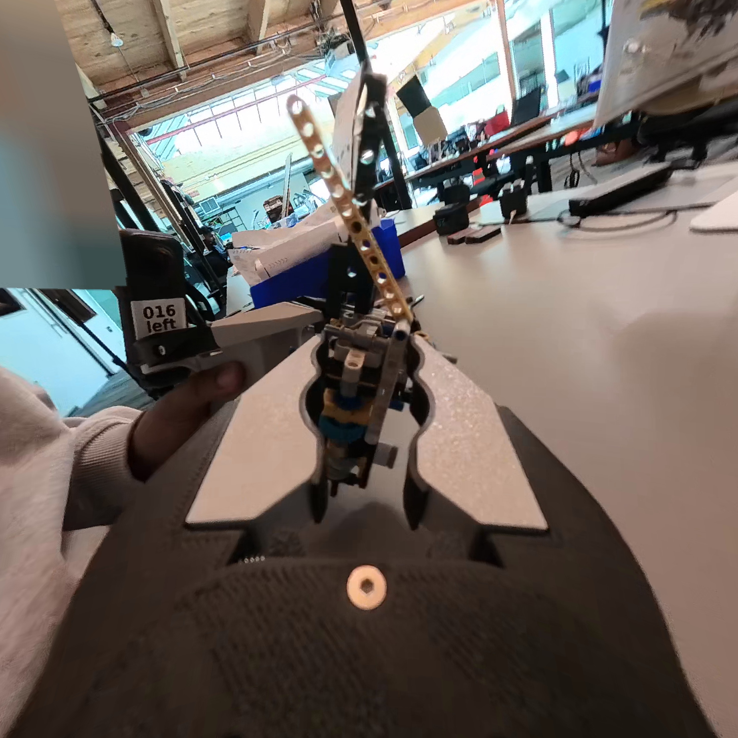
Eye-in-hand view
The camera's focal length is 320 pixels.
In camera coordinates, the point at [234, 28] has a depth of 4.622 m.
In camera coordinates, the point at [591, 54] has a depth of 4.608 m.
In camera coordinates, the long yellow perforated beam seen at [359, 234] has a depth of 0.133 m.
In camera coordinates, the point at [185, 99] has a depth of 4.866 m.
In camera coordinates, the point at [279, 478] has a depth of 0.071 m.
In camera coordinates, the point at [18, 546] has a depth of 0.159 m.
